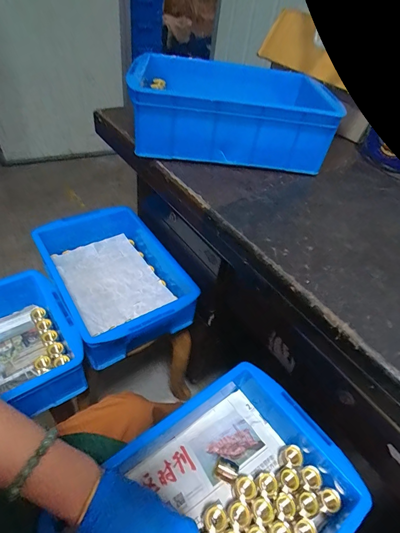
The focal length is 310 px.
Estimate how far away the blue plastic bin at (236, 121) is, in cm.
59.1
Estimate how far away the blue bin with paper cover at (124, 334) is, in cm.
70.1
